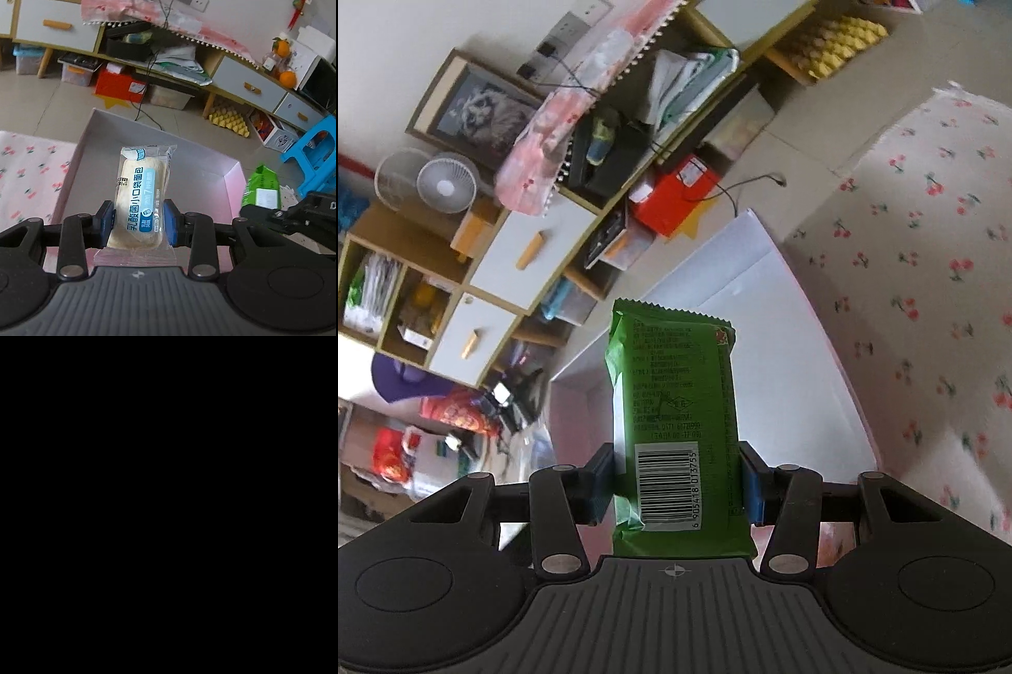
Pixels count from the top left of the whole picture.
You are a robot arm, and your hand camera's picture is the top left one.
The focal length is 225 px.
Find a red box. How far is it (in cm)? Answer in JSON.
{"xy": [120, 85], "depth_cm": 97.4}
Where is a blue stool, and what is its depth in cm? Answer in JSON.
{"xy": [323, 153], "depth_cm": 113.3}
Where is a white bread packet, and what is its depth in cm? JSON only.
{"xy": [143, 198], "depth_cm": 13.9}
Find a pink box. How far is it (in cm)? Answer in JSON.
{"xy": [236, 186], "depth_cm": 32.8}
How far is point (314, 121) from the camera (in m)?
1.138
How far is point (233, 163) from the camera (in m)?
0.347
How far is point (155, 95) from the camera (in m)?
1.055
